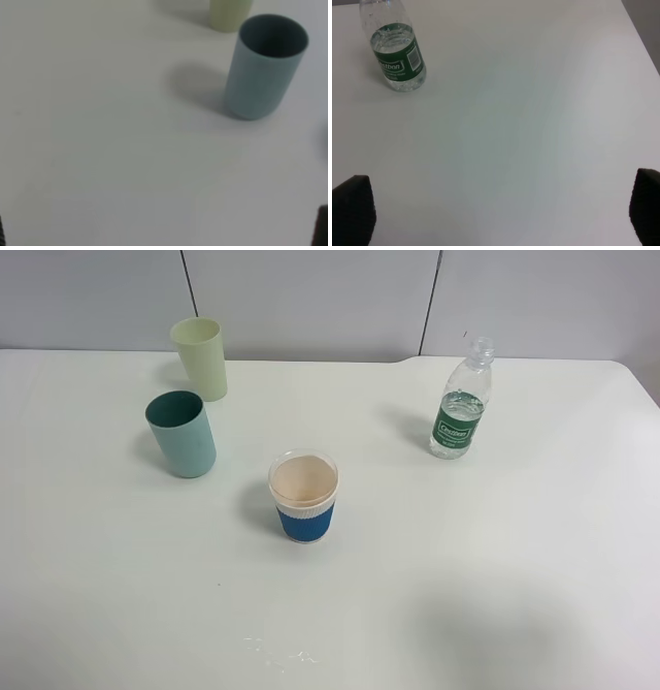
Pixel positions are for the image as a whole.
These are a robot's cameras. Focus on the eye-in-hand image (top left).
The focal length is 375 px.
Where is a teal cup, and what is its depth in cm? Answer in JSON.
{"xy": [263, 65], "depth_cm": 38.3}
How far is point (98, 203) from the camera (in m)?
0.385
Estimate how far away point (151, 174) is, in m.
0.406
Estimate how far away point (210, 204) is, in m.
0.382
